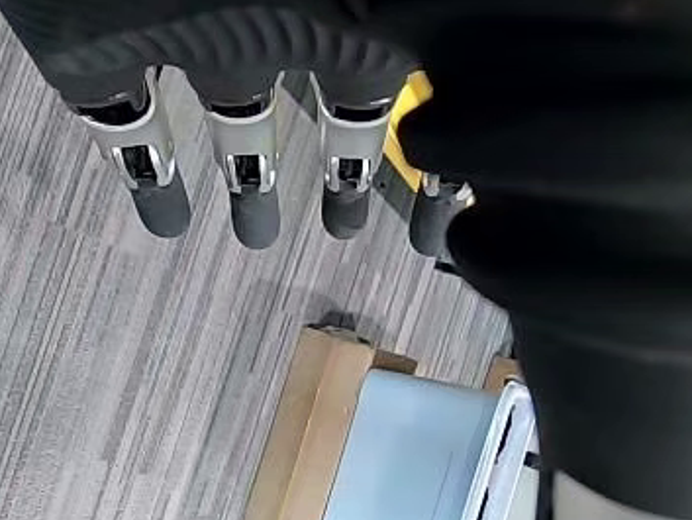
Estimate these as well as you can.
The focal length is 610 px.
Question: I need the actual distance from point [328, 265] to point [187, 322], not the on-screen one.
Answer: It's about 33.6 centimeters.

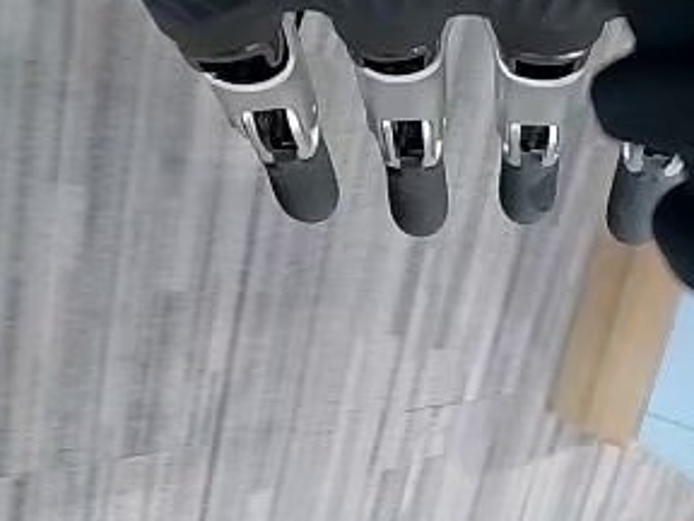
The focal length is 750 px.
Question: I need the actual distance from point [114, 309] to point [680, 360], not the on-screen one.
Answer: It's about 69.7 centimeters.

